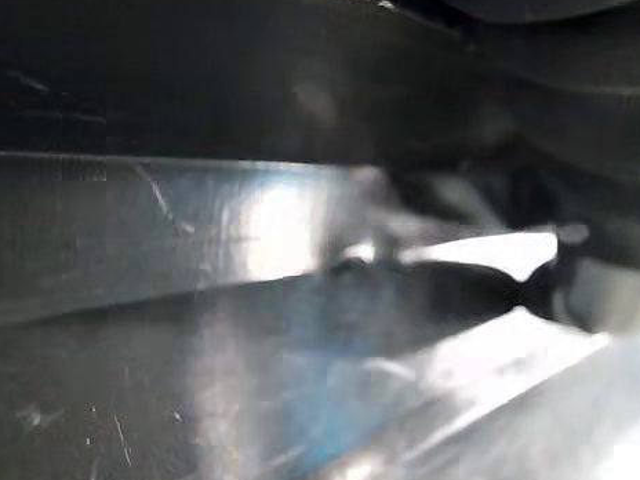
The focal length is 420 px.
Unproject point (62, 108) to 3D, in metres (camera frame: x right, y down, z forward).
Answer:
(-0.041, -0.021, 0.071)

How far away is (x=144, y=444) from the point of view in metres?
0.075

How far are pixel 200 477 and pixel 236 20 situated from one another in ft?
0.254

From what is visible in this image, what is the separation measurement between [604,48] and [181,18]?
2.15 inches

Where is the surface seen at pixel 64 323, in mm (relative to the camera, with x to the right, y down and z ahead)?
(-45, 15, 75)

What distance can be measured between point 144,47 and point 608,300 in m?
0.108

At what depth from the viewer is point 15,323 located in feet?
0.234

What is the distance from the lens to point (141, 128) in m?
0.079

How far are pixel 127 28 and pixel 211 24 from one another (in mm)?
11

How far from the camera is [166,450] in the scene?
7.6cm

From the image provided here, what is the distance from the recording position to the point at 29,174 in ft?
0.252

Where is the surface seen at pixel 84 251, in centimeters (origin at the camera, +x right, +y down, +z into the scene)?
(-4.2, 0.2, 7.8)

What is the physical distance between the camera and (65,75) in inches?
2.56

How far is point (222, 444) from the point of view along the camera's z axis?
8.2 cm

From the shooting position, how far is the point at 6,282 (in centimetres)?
7.2

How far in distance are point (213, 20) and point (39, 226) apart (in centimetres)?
4.7

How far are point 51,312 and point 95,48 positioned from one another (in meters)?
0.044

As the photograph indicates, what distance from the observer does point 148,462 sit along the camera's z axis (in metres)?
0.074
